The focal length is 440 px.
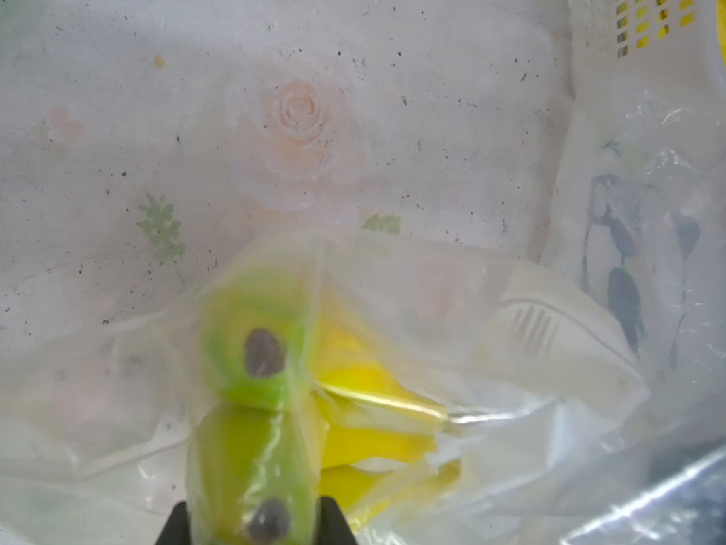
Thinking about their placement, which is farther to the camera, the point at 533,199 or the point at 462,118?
the point at 533,199

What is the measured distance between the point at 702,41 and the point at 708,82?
0.024 meters

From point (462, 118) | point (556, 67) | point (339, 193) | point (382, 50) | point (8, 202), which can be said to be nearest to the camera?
point (8, 202)

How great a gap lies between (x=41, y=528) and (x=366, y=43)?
32.3 centimetres

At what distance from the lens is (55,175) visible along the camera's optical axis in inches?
7.26

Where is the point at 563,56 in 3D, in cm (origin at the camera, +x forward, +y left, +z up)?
(43.8, -16.6, 17.6)

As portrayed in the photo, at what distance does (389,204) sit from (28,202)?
0.218 m

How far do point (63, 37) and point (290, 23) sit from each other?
0.132m

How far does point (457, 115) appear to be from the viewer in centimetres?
35.6

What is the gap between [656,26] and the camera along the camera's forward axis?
37.1 centimetres

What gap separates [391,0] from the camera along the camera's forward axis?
31.9 centimetres

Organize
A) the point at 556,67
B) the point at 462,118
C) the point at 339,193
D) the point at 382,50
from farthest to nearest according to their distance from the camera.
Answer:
the point at 556,67 → the point at 462,118 → the point at 382,50 → the point at 339,193

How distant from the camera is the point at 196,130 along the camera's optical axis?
22.9cm

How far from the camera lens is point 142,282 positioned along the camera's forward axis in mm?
208

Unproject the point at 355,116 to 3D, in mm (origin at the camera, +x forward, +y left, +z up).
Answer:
(297, 7, 95)

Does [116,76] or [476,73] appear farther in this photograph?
[476,73]

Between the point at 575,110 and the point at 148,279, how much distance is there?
1.308 feet

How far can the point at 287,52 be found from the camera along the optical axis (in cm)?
26.6

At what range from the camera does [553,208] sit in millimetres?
422

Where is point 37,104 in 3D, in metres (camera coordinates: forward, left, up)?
(0.180, 0.153, 0.075)

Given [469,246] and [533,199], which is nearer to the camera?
[469,246]

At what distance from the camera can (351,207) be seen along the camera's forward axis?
293 millimetres

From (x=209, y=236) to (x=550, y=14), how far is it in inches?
14.22
